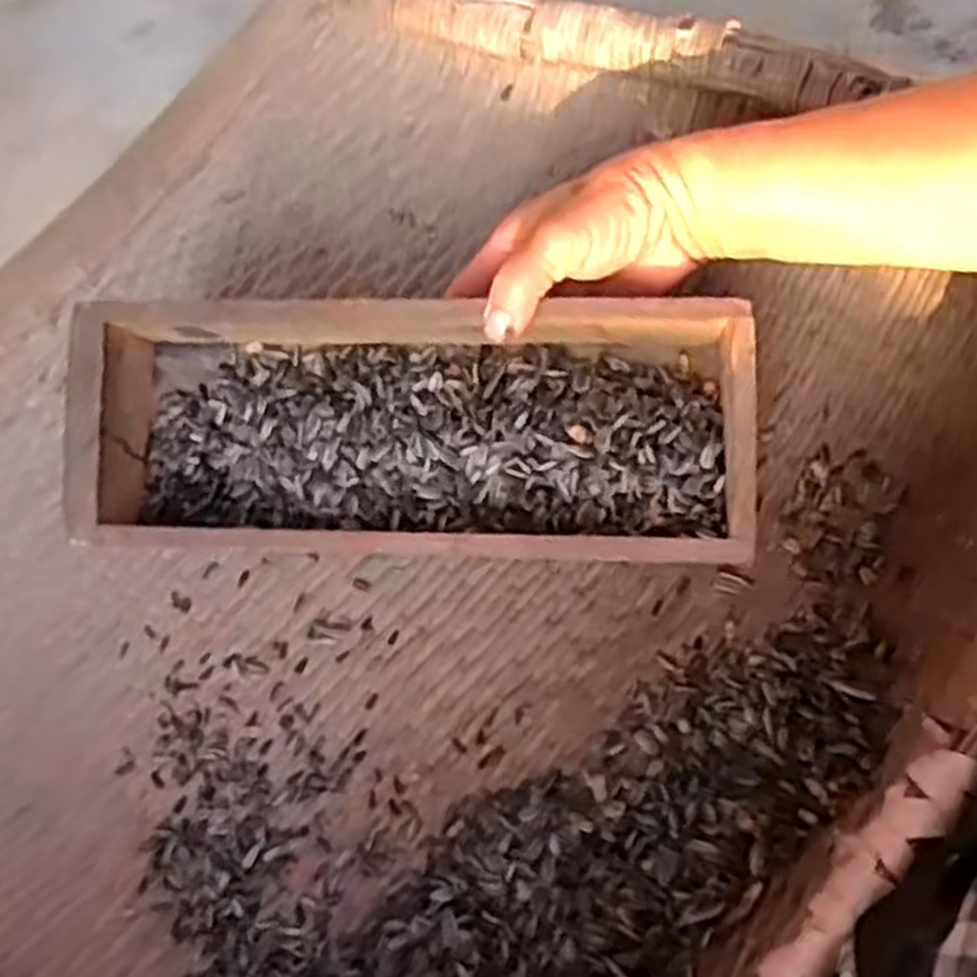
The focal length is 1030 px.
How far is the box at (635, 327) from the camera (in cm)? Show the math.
Edges: (65, 431), (755, 431)
Actual size ≈ 31.7 cm
Size in the image = 755 − 65 = 690 px
Distance = focal length × actual size / size in the image = 1030 × 31.7 / 690 = 47.3 cm
